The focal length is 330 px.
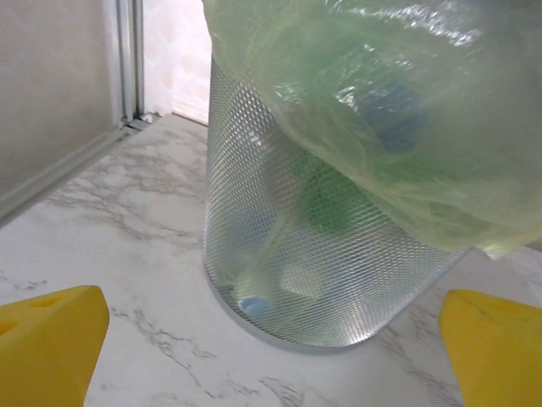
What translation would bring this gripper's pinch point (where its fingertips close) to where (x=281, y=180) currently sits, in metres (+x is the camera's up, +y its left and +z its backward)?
(0.041, -0.005, -0.081)

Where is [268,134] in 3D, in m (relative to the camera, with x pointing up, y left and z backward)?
(0.034, 0.000, -0.165)

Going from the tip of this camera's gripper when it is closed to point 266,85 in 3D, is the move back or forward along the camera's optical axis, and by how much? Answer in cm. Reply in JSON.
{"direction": "forward", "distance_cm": 4.6}

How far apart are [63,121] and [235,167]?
14.02 inches

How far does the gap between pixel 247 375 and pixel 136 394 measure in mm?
84

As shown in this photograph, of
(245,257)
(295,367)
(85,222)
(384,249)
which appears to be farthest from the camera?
(85,222)

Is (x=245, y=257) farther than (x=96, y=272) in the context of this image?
No

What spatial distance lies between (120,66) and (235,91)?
0.402m

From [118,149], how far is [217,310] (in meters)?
0.271

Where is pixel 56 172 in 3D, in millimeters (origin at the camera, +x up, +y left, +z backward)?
(38, 276, -425)

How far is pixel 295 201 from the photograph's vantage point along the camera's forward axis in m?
0.178

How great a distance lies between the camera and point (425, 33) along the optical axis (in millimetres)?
116

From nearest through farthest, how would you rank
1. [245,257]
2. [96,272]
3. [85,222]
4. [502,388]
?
1. [502,388]
2. [245,257]
3. [96,272]
4. [85,222]

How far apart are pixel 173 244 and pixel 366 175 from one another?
0.838 feet

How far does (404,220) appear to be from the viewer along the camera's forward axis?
156 mm

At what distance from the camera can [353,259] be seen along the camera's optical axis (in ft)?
0.614

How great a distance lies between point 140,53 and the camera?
0.495 metres

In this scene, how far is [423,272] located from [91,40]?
47.3 cm

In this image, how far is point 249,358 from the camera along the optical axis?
0.277 meters

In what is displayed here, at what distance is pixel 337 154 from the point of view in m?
0.141

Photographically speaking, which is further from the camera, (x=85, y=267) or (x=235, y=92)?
(x=85, y=267)

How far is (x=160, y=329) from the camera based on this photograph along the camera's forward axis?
0.278 meters

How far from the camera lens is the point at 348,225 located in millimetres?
172

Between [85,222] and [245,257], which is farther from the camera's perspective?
[85,222]

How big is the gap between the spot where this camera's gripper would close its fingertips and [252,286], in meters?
0.156

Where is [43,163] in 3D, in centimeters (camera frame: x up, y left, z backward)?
(5.0, 29.3, -42.6)

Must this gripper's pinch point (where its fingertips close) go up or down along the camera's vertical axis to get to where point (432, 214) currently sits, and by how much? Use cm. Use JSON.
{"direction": "up", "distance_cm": 2.4}
